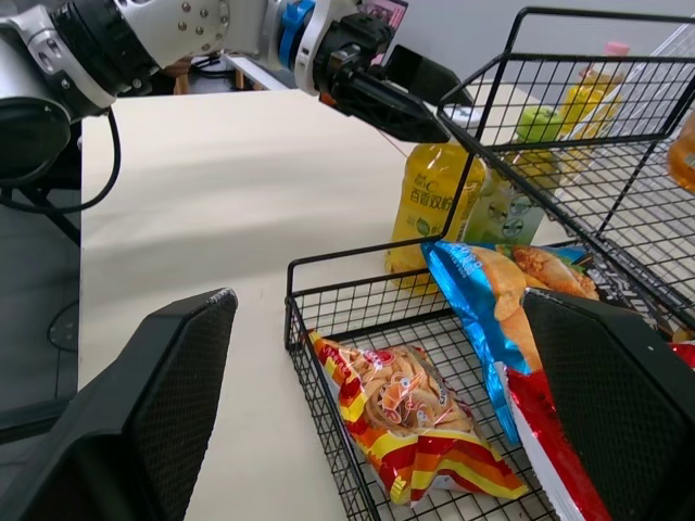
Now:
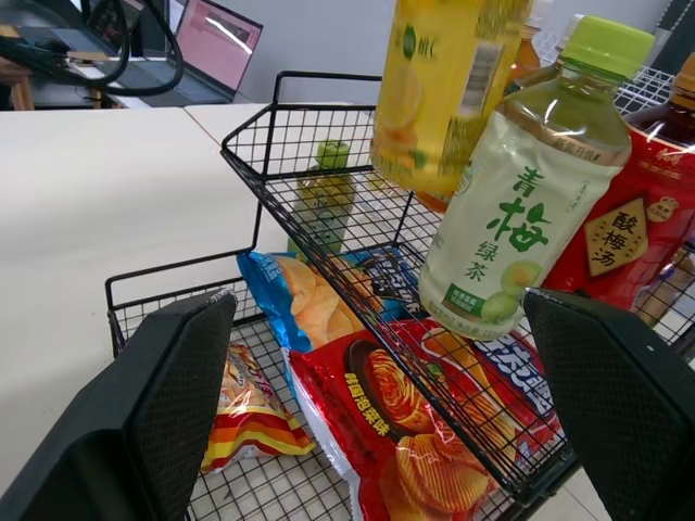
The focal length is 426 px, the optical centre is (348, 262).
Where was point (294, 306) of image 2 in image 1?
[500, 310]
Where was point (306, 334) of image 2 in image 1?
[518, 347]
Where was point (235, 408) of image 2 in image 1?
[436, 431]
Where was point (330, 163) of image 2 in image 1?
[538, 134]
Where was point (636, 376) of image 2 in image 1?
on the gripper
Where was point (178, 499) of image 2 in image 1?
on the gripper
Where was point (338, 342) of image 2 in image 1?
hidden
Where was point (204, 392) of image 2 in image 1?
on the gripper
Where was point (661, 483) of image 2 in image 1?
on the gripper
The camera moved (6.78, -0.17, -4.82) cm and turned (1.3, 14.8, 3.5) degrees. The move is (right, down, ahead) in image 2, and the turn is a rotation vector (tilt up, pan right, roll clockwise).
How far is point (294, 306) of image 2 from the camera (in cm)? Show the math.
In image 1: (500, 310)
Lens distortion: small
Corrected for the turn = (500, 310) rotated by (-1.3, -14.8, -3.5) degrees = (387, 311)
Shift in x = 387 - 294 = 93 px
Pixels from centre = 387 - 348 = 39 px
Depth = (focal length * move right - pixels from centre * move ahead) / shift = (426 * 6.78 - 39 * (-4.82)) / 93 = (2888.28 - (-187.98)) / 93 = 3076.26 / 93 = 33.1 cm
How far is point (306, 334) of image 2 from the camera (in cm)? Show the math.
In image 1: (518, 347)
Lens distortion: small
Corrected for the turn = (518, 347) rotated by (-1.3, -14.8, -3.5) degrees = (405, 345)
Shift in x = 405 - 306 = 99 px
Pixels from centre = 405 - 348 = 57 px
Depth = (focal length * move right - pixels from centre * move ahead) / shift = (426 * 6.78 - 57 * (-4.82)) / 99 = (2888.28 - (-274.74)) / 99 = 3163.02 / 99 = 31.9 cm
